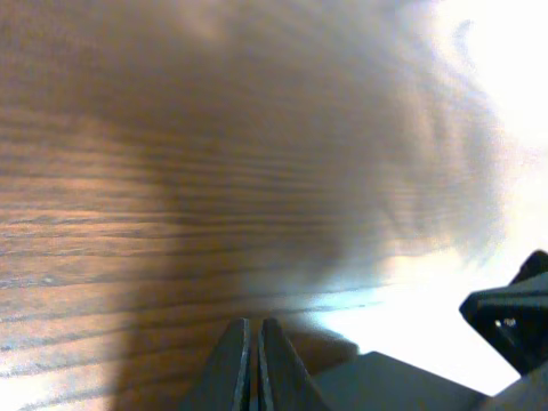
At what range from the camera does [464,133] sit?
1.377 feet

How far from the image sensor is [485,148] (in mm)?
474

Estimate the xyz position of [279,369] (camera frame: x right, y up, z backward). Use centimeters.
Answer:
(0.1, -2.9, -6.6)

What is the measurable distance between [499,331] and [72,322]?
0.732 ft

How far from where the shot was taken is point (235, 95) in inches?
7.65

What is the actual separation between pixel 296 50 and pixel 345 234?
0.130 m

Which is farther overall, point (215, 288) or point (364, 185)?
point (364, 185)

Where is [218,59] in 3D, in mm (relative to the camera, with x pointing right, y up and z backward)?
(-28, 73, -185)

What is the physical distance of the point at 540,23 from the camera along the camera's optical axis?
0.614m

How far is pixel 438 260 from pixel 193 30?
1.099ft

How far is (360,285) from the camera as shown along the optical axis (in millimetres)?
292

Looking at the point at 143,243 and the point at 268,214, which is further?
the point at 268,214

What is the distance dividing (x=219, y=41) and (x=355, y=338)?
23.2cm

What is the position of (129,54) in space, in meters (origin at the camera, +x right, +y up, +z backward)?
(-0.061, 0.064, -0.153)

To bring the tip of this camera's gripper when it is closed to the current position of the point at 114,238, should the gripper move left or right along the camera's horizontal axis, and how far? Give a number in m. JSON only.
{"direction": "left", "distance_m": 0.061}

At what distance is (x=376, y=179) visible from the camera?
298 mm

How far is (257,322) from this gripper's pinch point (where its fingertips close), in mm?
126

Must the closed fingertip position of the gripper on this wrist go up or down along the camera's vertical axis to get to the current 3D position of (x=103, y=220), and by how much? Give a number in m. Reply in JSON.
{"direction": "up", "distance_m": 0.028}

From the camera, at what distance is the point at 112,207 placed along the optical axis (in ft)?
0.498

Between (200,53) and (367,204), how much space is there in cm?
17.2

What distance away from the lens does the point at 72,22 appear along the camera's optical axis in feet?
0.447

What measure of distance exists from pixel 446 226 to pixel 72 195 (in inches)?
14.63

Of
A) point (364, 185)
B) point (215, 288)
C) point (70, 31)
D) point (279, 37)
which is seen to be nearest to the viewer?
point (70, 31)

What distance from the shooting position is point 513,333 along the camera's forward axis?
0.729 ft

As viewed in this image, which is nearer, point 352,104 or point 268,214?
point 268,214

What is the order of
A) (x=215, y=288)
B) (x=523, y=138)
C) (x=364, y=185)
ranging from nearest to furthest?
(x=215, y=288)
(x=364, y=185)
(x=523, y=138)

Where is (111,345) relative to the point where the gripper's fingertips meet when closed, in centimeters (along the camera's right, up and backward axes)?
(-6.3, -2.6, -6.0)
